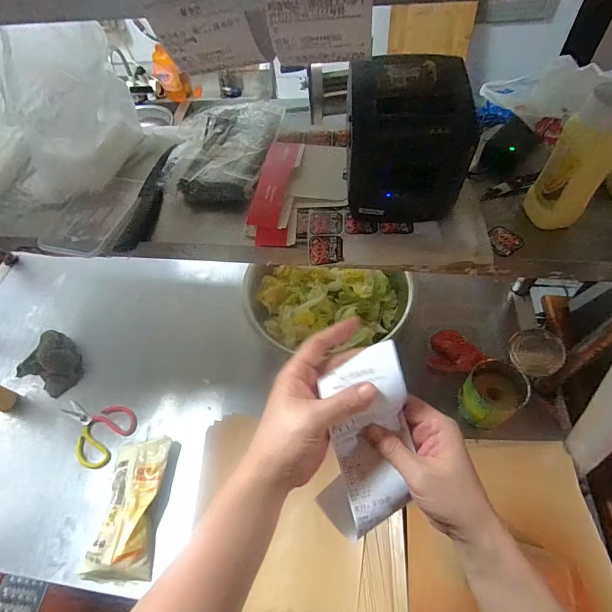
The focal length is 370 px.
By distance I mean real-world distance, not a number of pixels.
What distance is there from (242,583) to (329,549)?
379 mm

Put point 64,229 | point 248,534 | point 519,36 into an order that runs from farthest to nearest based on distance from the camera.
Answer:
point 519,36 → point 64,229 → point 248,534

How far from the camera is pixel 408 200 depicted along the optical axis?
47.4 centimetres

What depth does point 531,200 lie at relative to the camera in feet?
1.57

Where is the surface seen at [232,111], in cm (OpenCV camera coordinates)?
(-12.7, -33.6, 63.5)

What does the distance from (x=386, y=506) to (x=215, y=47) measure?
1.447ft

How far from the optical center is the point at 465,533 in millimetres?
327

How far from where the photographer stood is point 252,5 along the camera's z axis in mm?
271

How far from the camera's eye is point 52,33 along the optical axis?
50.1cm

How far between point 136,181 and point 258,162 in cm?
20.4

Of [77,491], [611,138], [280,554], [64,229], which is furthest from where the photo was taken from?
[77,491]

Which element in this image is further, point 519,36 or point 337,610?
point 519,36

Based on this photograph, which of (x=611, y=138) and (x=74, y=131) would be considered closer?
(x=611, y=138)

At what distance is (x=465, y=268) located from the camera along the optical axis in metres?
0.46

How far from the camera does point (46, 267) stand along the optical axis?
109.2 cm

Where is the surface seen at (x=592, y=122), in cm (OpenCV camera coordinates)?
(29.5, -18.9, 37.8)

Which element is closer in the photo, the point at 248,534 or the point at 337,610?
the point at 248,534

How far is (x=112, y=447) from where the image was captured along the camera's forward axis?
770mm

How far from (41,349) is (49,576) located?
47.4cm

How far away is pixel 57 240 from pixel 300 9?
1.510 feet

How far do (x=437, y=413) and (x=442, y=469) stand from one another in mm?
50

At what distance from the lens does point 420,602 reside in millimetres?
587

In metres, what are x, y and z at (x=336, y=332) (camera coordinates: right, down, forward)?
(0.031, 0.027, 0.374)
